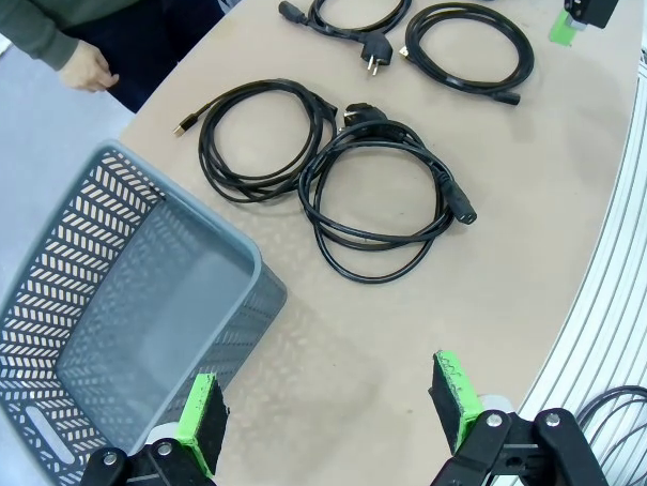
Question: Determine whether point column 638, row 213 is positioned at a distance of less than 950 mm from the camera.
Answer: yes

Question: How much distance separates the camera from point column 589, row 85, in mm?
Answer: 401

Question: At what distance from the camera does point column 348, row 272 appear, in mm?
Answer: 380

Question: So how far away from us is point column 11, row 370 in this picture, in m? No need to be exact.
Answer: 0.33

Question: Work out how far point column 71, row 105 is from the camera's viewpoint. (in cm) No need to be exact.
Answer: 160

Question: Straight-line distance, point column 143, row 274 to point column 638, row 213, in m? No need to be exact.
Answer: 0.70

